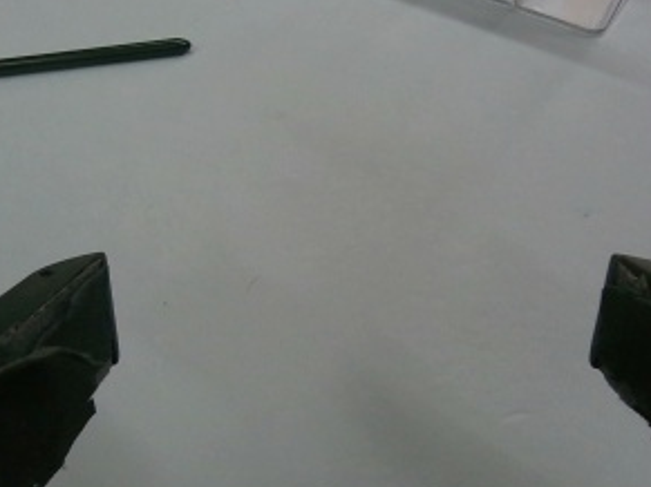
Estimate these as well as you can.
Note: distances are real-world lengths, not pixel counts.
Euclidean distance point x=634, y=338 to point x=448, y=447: 8.1 cm.
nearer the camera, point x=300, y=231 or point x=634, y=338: Point x=634, y=338.
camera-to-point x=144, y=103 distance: 22.2 cm.
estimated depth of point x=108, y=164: 20.5 cm.
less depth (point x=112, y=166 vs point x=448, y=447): Point x=448, y=447.
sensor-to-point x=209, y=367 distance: 16.0 cm.
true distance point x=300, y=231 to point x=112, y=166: 8.8 cm.
